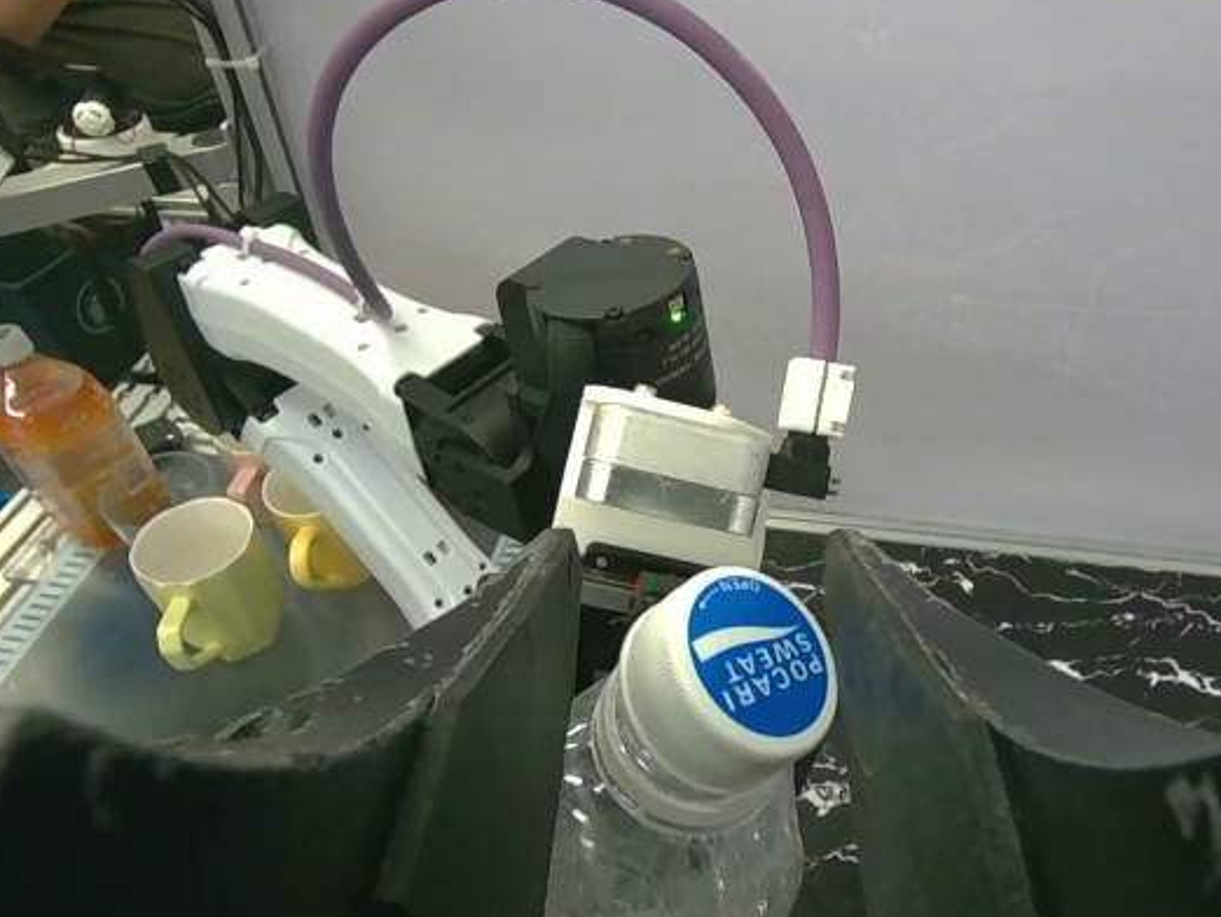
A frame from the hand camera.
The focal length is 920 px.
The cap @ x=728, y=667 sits 129 mm from the camera.
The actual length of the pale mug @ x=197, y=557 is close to 127 mm.
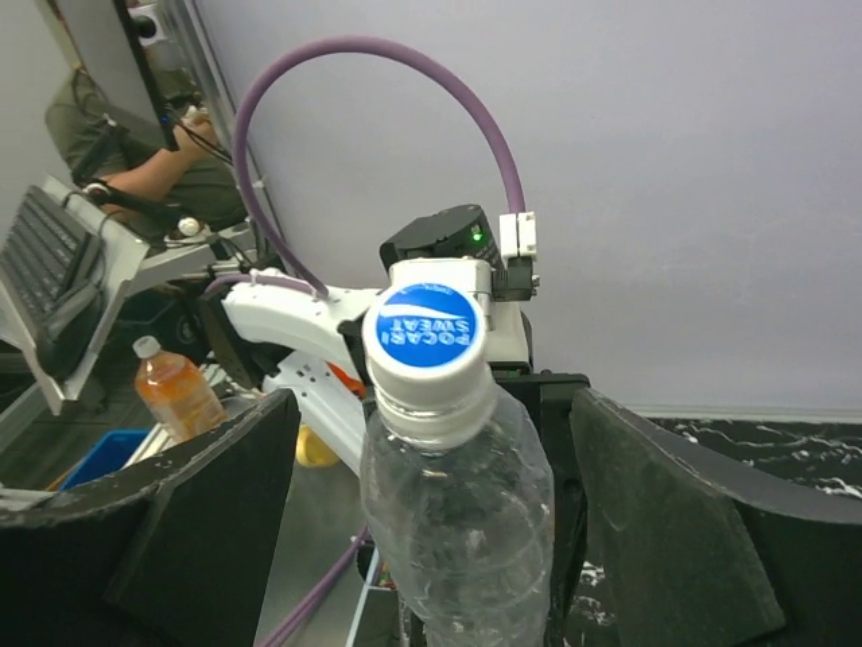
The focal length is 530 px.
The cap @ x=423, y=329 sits 123 mm from the camera.
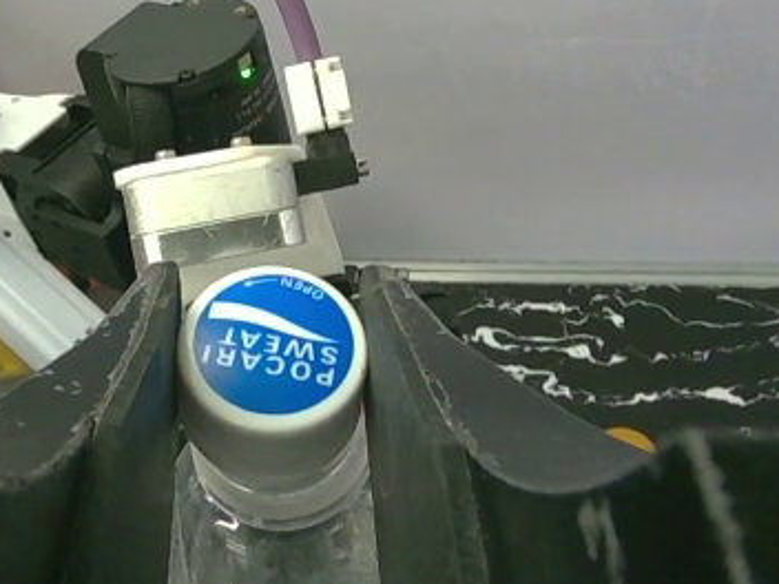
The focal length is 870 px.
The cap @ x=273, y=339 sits 126 mm from the camera.
